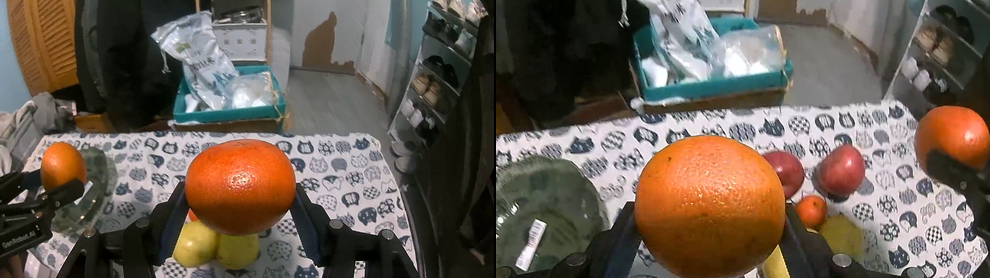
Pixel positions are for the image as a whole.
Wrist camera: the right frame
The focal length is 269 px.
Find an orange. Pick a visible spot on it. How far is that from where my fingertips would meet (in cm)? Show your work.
Where the fingertips would meet: at (706, 206), depth: about 13.1 cm
Orange: at (709, 207), depth: about 8.9 cm
Ahead = object depth - fingertip depth = 8.9 - 13.1 = -4.2 cm
Right of the fingertips: about 0.1 cm
Down from the fingertips: about -1.1 cm
Distance = sqrt(ahead^2 + right^2 + down^2) = sqrt((-4.2)^2 + 0.1^2 + (-1.1)^2) = 4.3 cm
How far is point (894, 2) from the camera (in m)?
1.070
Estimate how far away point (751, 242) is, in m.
0.090
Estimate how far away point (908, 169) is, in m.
0.386
